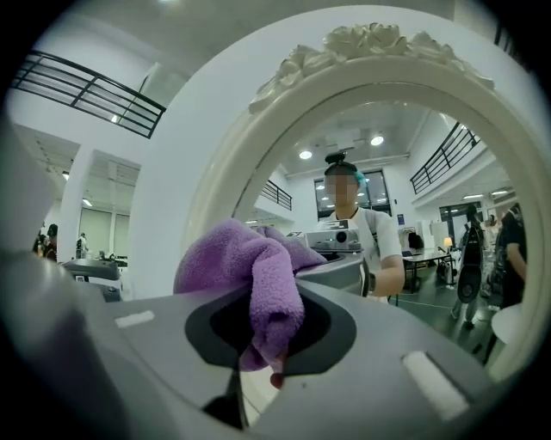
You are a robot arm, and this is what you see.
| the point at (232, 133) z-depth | 125 millimetres |
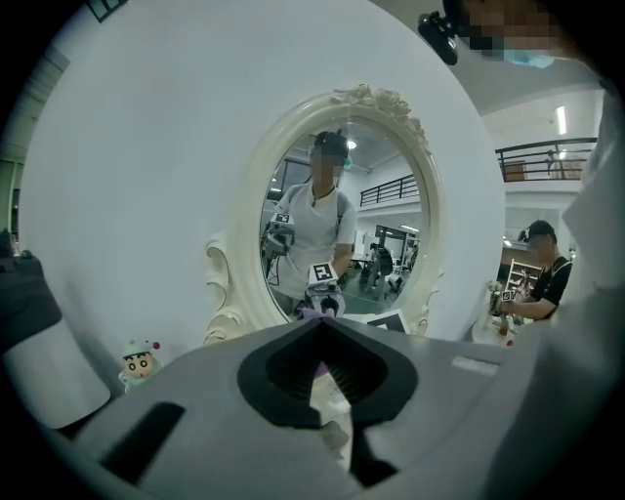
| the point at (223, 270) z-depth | 228 millimetres |
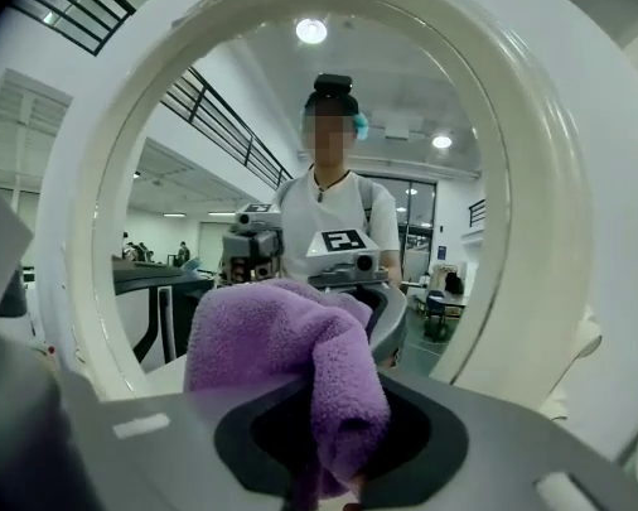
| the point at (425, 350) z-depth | 2529 millimetres |
